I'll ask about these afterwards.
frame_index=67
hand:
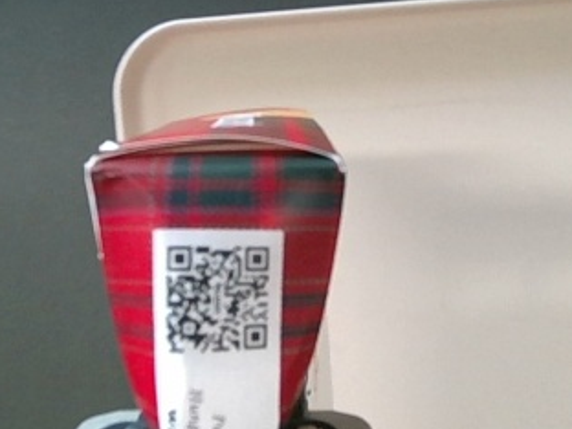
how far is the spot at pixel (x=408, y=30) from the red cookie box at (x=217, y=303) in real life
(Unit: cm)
26.0 cm

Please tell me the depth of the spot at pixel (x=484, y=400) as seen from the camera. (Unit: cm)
35.7 cm

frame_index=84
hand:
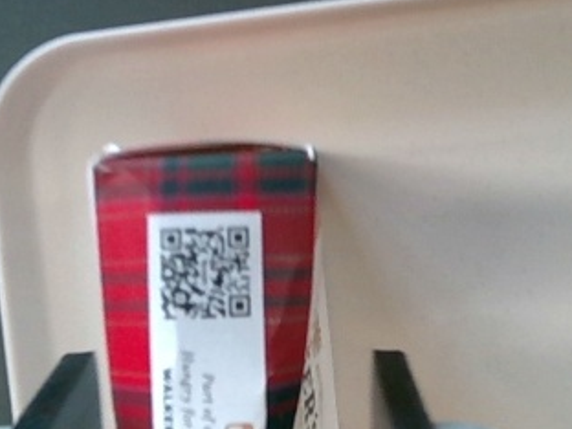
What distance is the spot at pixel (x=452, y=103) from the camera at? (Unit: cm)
22.0 cm

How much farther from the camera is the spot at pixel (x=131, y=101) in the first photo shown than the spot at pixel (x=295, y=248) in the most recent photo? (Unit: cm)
22.3 cm

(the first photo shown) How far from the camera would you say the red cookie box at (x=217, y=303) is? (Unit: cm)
10.9 cm

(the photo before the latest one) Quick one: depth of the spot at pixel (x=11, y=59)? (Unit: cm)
33.8 cm

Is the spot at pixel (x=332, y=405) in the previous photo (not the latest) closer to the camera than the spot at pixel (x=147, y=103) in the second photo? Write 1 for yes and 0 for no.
0

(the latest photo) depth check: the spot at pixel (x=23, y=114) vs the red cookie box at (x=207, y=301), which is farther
the spot at pixel (x=23, y=114)

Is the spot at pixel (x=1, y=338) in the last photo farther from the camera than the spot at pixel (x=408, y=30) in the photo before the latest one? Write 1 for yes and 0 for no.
0

